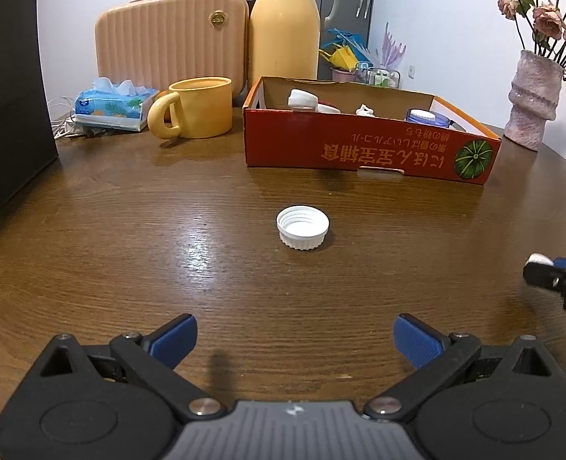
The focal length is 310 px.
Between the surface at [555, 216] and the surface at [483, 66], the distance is 105.0 cm.
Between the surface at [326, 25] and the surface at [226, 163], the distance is 38.3 cm.
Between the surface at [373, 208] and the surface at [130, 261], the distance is 22.8 cm.
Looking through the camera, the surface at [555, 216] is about 31.7 cm away.
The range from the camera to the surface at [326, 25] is 50.8 cm.
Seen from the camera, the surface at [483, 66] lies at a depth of 97.7 cm.
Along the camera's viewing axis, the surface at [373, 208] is 29.6 cm out.
